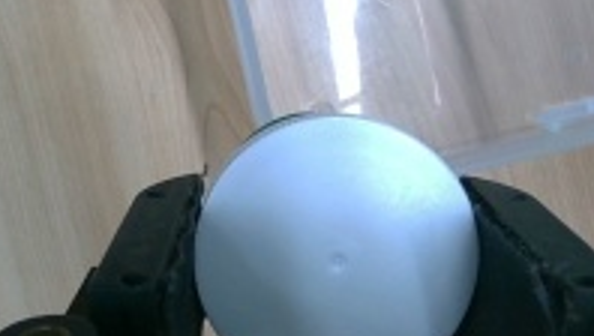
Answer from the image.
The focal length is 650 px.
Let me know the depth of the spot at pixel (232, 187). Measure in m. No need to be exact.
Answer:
~0.09 m
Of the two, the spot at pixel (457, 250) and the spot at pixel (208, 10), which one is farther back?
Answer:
the spot at pixel (208, 10)
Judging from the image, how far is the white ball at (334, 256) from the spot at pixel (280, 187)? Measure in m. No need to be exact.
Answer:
~0.01 m
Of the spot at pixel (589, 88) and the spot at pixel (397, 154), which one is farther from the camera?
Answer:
the spot at pixel (589, 88)
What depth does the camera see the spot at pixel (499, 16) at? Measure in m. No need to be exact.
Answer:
~0.30 m
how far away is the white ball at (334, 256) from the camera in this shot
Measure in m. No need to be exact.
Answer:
~0.09 m
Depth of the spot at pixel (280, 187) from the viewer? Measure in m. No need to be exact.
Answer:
~0.09 m
